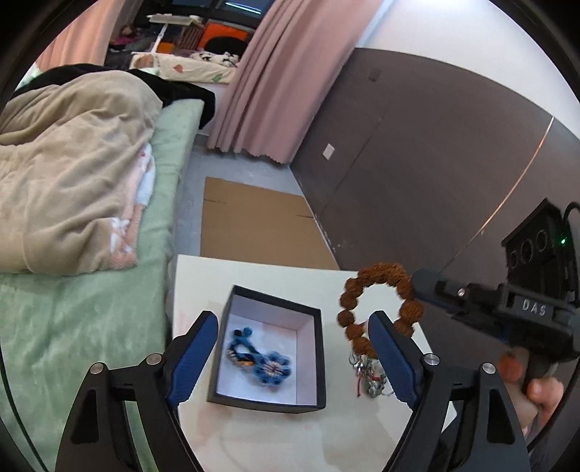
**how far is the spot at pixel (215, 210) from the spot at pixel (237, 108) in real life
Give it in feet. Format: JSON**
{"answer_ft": 2.5}

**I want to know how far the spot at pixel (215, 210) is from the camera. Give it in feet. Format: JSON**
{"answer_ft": 3.5}

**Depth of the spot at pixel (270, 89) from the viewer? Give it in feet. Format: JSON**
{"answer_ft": 3.9}

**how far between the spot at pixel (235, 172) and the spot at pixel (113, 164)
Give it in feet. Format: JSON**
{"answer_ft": 3.9}

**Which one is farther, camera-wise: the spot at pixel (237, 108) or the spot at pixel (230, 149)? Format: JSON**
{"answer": "spot at pixel (230, 149)"}

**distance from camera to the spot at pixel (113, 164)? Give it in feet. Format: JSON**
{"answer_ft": 0.9}

